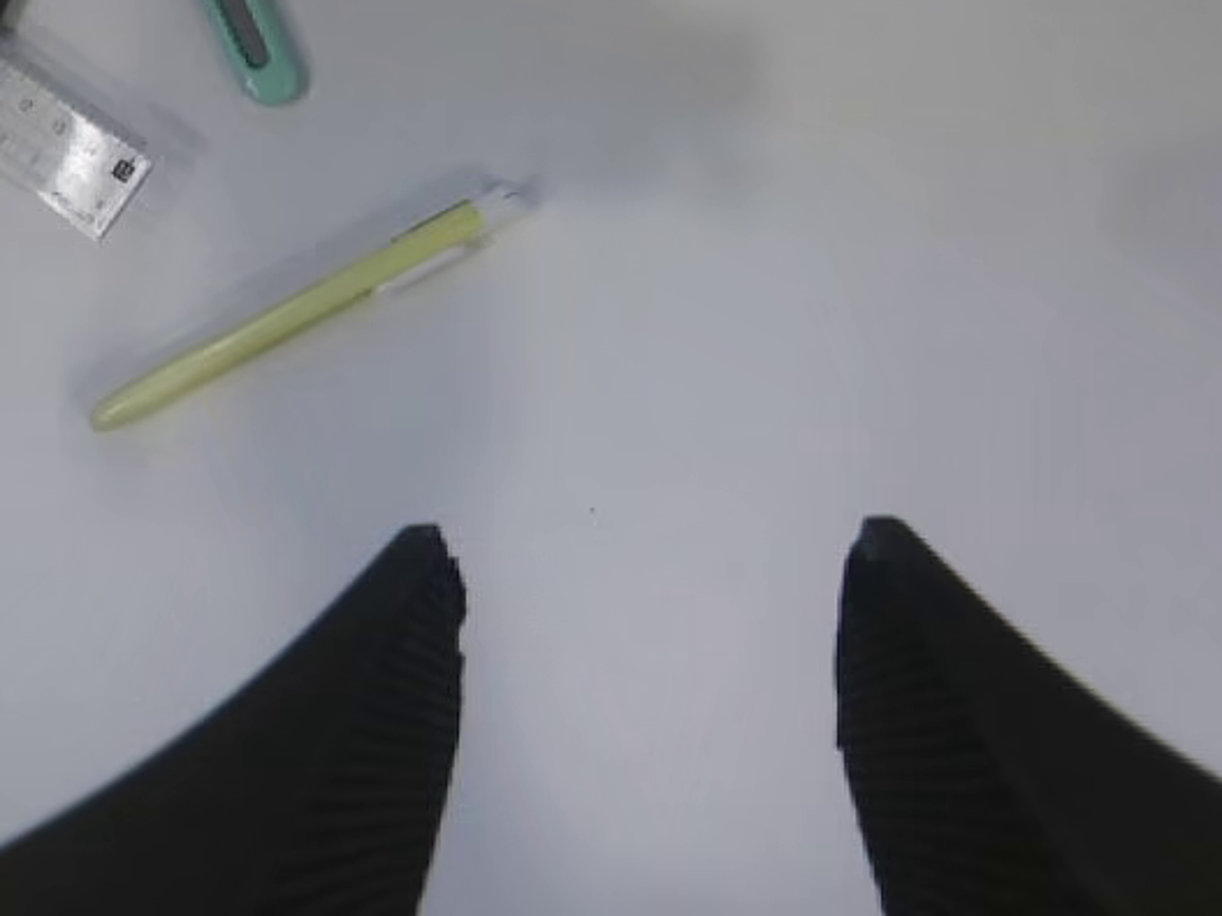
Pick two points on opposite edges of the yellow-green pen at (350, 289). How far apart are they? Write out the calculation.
Actual span ≈ 12.8 cm
Endpoints: (96, 428), (524, 194)
Apparent span = √((524 - 96)² + (428 - 194)²) = 488 px
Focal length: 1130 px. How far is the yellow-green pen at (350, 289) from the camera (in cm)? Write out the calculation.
Distance from the camera = focal length · actual span / apparent span = 1130 · 12.8 / 488 = 29.6 cm
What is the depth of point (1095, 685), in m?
0.334
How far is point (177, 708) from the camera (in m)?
0.317
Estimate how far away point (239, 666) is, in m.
0.318
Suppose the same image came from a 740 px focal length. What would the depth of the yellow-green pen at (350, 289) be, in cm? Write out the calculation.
Distance from the camera = focal length · actual span / apparent span = 740 · 12.8 / 488 = 19.4 cm
